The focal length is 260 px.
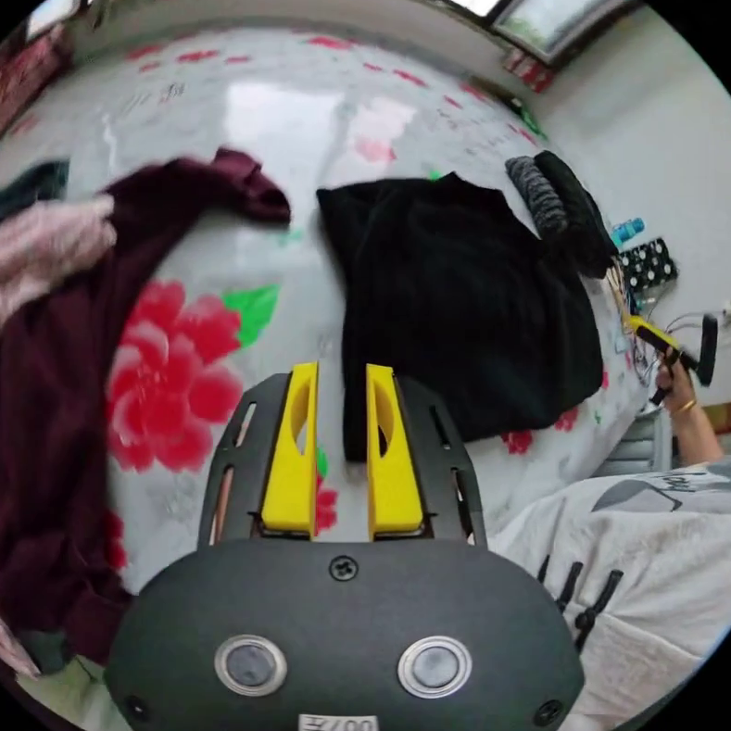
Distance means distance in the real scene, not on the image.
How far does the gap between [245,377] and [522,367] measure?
0.345 meters

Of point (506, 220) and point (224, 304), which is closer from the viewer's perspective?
point (224, 304)

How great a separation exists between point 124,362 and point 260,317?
14.7 centimetres

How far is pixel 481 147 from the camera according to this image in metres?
0.528

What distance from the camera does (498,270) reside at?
1.128ft

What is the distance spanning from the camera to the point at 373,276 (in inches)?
10.23

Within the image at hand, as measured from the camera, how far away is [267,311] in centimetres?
24.3

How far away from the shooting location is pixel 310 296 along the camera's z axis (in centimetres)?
26.2

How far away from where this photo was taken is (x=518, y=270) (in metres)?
0.368

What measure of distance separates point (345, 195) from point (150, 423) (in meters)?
0.326

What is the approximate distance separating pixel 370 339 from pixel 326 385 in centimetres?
6.2

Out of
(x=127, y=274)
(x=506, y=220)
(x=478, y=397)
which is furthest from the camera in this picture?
(x=506, y=220)

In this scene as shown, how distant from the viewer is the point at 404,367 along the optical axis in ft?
0.867

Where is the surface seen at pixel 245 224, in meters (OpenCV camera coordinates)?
(-0.136, -0.163, 0.254)

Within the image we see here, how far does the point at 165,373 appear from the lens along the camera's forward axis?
19.7cm

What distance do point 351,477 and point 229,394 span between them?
0.140m

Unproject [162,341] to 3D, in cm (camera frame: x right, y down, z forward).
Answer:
(-19.3, -2.3, 20.1)

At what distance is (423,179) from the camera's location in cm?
32.9

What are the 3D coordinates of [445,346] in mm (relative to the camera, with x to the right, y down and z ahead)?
(90, -22, 285)

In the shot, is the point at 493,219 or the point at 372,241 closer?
the point at 372,241

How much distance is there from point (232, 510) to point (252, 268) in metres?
0.250

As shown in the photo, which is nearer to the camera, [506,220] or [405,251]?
[405,251]

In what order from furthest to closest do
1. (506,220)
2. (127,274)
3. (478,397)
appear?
(506,220), (478,397), (127,274)
